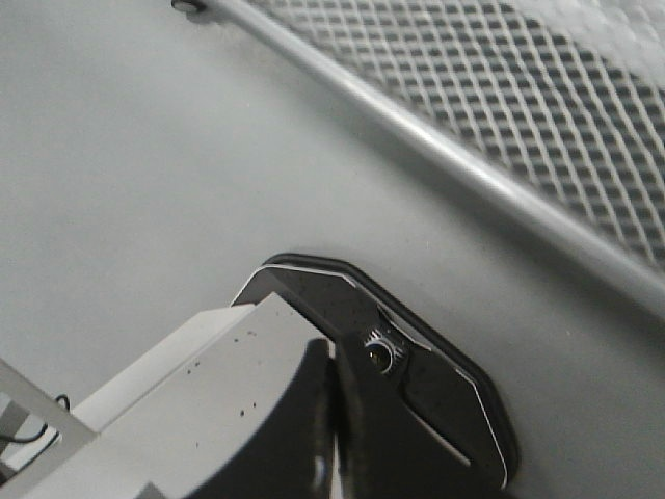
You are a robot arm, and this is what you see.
Is the surface at (x=618, y=44) set back farther from the camera than the surface at (x=246, y=469)? Write 1 for yes and 0 for no. 1
Can you tell how far the surface at (x=352, y=448) is from the camera? 74 mm
What distance separates the surface at (x=437, y=478) from the camera? 63 mm
